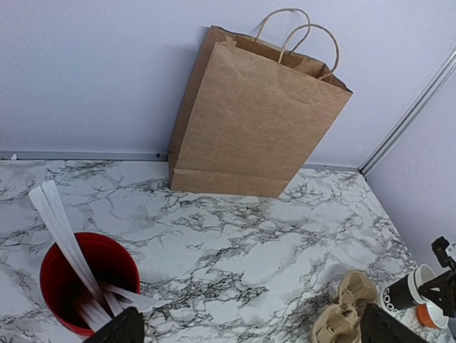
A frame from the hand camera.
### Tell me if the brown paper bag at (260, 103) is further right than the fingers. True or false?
true

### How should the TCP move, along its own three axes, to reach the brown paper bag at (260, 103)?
right by 0.6 in, up by 1.8 in and forward by 13.7 in

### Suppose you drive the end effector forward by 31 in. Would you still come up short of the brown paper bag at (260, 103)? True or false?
false

